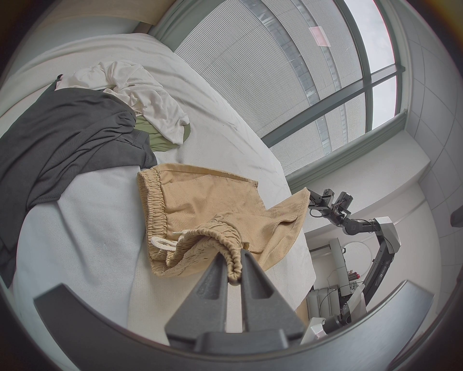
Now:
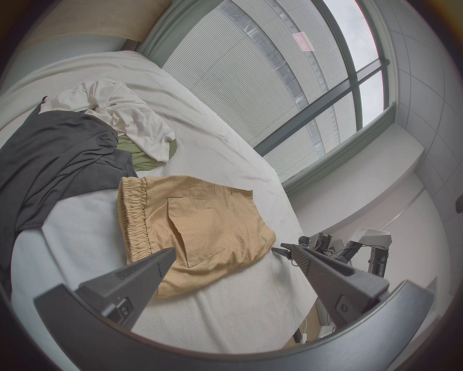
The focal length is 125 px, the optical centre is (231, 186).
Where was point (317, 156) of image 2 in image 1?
[323, 152]
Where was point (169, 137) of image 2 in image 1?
[184, 120]
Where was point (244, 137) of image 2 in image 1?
[252, 126]
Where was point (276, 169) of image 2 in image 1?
[281, 161]
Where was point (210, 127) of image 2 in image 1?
[221, 114]
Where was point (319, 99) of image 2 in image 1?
[331, 96]
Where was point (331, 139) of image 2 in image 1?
[339, 137]
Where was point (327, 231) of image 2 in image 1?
[325, 227]
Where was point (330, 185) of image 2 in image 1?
[333, 183]
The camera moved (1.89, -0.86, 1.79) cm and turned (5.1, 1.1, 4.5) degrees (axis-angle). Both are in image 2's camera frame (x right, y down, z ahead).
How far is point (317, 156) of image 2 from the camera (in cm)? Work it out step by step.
Match in image 1: (323, 152)
Lens distortion: too large to triangulate
Estimated depth ~ 160.2 cm
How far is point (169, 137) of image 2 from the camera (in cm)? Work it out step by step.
Match in image 1: (184, 120)
Lens distortion: too large to triangulate
Estimated depth ~ 31.0 cm
